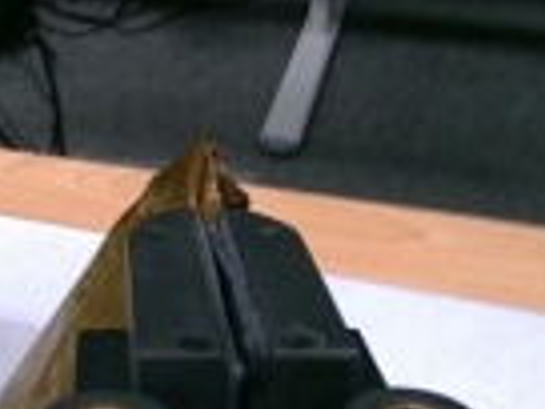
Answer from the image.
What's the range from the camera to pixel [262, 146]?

1.51m

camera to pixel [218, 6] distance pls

1.87m

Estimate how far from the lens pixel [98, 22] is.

1.80m

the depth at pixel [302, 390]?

0.08m

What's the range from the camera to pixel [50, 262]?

0.40m

